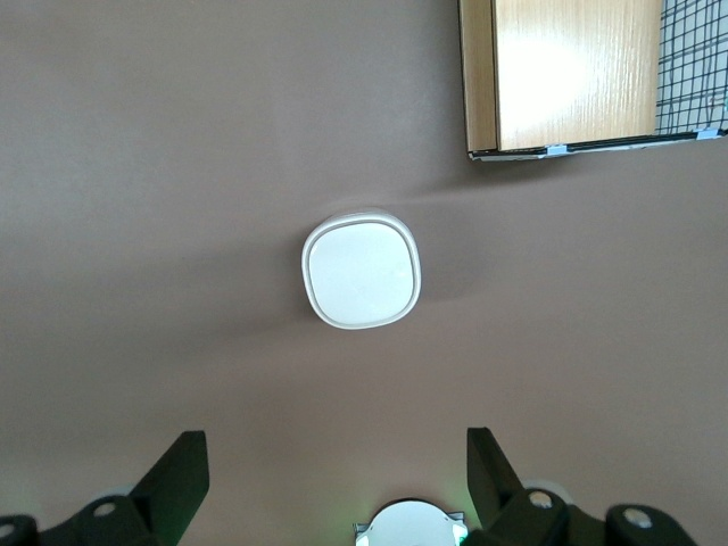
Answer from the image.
From this photo, how wide is the lid at [360, 262] (m)? A rough figure will do. Just the number.
0.13

Tell me the distance from the viewpoint to the lid at [360, 262]. [m] A rough figure will do. Just the number.
0.50

